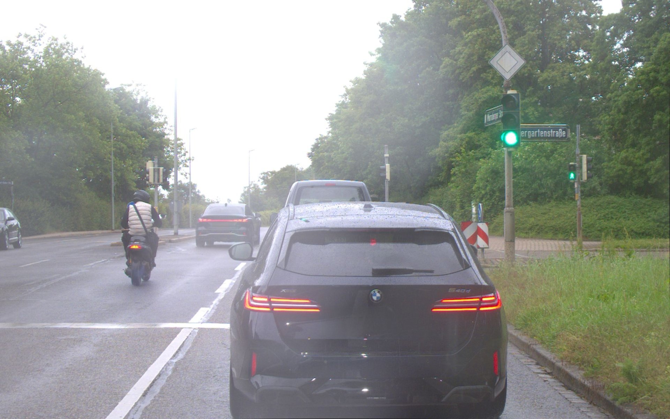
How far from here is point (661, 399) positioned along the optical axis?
27.3ft

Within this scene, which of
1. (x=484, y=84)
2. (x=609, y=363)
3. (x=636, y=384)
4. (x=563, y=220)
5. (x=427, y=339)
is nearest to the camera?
(x=427, y=339)

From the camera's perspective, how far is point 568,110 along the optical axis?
55.7m

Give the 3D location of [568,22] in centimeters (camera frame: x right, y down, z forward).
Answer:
(1122, -863, 5691)

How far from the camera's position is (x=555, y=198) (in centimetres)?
4788

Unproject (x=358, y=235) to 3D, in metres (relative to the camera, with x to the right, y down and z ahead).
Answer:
(0.16, 0.18, 7.26)

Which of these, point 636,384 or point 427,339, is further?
point 636,384

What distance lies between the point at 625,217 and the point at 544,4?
770 inches

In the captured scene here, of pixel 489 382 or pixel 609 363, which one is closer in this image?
pixel 489 382

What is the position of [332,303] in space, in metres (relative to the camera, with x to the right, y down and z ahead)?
(0.00, 0.59, 7.21)

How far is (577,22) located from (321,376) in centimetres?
5218

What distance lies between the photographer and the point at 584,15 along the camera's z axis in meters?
59.9

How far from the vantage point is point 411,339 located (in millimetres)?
7202

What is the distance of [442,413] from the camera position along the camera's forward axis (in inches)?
282

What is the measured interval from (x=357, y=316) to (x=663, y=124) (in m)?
42.5

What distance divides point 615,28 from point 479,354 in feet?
147

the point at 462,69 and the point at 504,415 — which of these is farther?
the point at 462,69

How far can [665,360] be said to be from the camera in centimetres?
894

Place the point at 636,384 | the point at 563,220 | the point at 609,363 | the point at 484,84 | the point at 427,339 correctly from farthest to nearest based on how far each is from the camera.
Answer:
the point at 484,84 → the point at 563,220 → the point at 609,363 → the point at 636,384 → the point at 427,339

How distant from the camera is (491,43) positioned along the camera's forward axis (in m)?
58.3

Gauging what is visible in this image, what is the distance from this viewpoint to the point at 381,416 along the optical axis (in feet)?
23.4

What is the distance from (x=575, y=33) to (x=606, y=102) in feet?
12.8

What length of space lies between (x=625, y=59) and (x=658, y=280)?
3832cm
